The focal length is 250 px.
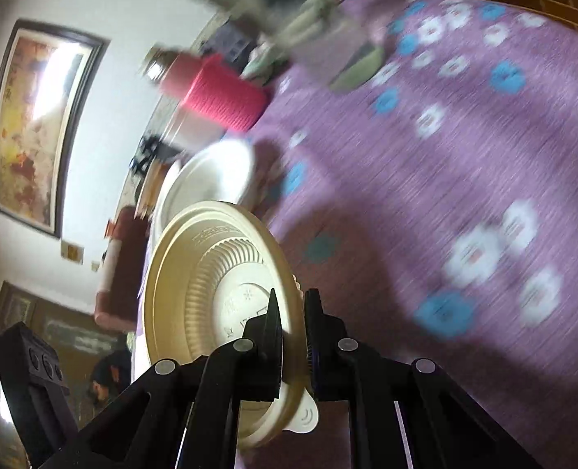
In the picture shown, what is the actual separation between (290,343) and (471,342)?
76mm

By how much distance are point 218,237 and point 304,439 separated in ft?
0.47

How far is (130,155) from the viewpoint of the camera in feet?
5.01

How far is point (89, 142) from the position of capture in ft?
4.36

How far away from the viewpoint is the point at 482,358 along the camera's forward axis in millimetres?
71

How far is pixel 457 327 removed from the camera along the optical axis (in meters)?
0.09

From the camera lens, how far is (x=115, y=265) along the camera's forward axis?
1.37 metres

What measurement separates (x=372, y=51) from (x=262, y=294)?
21.1cm

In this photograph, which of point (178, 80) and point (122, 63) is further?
point (122, 63)

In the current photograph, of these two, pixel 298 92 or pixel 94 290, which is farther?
pixel 94 290

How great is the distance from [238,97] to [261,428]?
0.35 m

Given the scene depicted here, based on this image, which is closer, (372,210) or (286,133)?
(372,210)

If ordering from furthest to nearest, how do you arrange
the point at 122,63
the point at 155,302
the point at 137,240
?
the point at 137,240, the point at 122,63, the point at 155,302

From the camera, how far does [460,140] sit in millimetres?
106

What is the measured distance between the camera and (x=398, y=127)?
0.14 meters

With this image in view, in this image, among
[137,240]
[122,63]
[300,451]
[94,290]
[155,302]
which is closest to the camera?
[300,451]

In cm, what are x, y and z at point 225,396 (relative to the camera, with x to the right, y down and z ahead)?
(-1.7, 4.3, 5.5)

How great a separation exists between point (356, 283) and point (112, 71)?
6.076ft

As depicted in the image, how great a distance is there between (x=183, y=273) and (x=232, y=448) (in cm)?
14.9

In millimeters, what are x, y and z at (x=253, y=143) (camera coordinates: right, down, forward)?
(-46, -117, 309)

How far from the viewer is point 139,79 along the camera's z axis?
3.899 feet

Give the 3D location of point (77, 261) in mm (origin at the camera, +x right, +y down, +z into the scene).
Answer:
(-2295, 289, 2025)

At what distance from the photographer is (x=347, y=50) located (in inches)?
6.49
